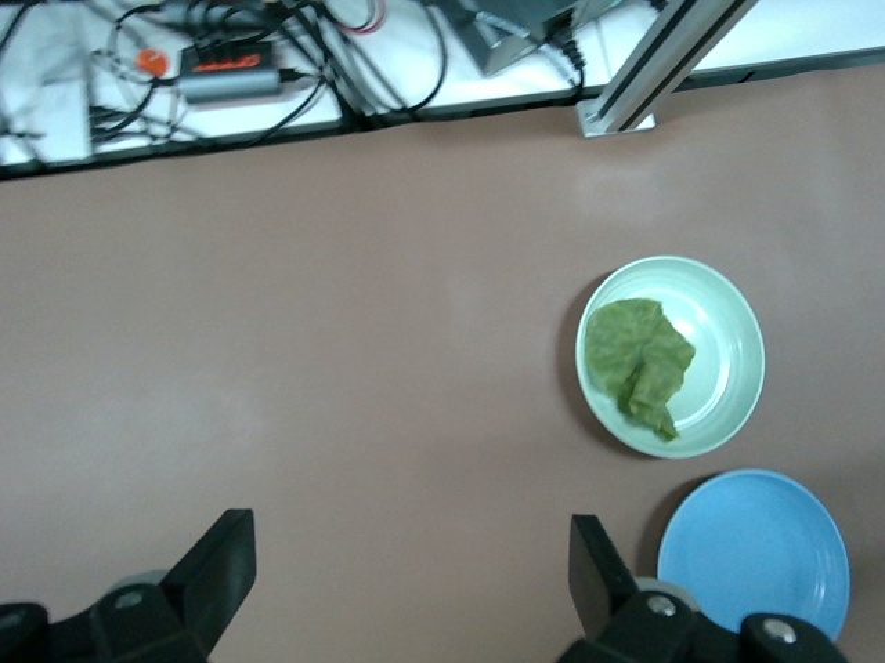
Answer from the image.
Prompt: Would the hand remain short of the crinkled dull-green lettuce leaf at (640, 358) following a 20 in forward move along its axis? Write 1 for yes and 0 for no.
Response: 0

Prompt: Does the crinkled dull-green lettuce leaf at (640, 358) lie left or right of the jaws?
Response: I'd say right.

